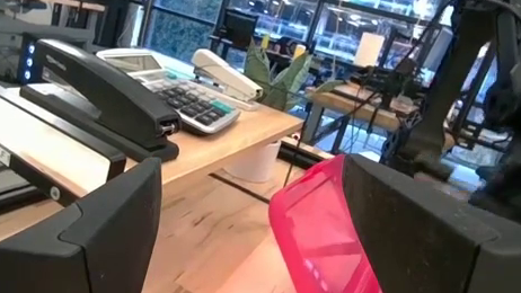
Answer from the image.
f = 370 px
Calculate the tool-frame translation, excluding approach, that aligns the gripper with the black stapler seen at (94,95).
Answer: 11.2 cm left; 3.5 cm down
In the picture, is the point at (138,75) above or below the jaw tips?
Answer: above
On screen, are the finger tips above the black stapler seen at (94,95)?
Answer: no
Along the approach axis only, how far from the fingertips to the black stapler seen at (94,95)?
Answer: 18.3 cm
